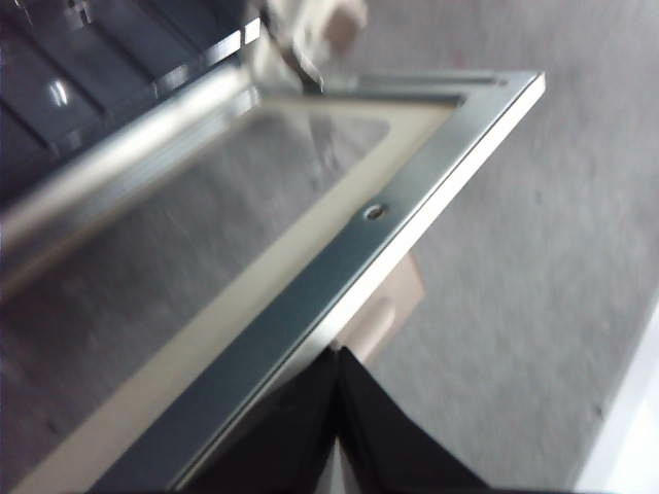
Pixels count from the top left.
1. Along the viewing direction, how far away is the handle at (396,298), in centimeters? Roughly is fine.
17 cm
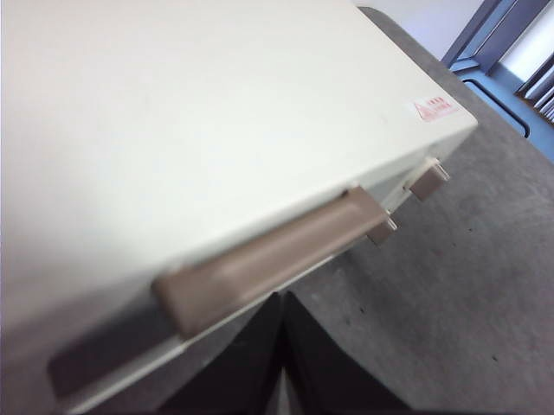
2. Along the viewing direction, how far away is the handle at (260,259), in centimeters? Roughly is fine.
18 cm
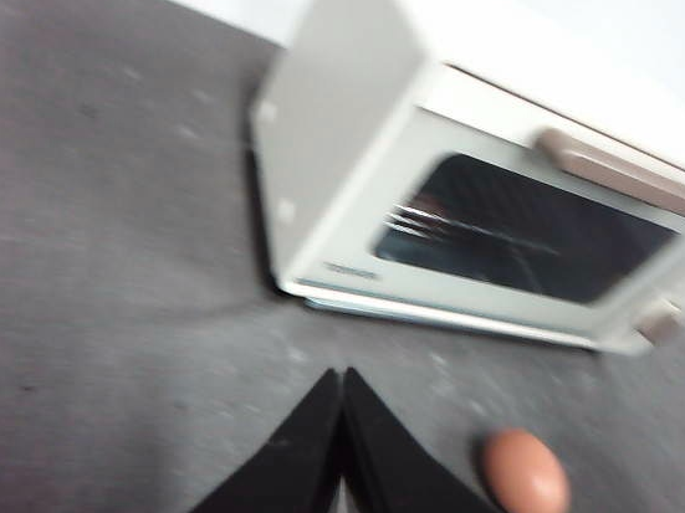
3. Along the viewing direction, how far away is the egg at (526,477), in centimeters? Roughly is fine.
35 cm
